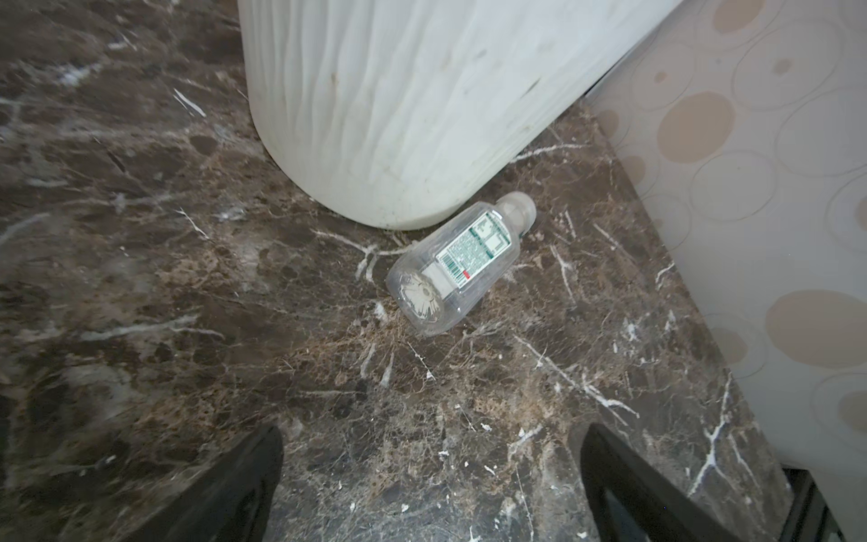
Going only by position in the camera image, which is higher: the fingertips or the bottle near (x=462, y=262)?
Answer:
the bottle near (x=462, y=262)
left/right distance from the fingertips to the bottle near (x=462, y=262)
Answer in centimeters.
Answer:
right by 2.4 cm
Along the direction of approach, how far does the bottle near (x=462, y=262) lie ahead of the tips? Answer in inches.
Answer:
4.9 in
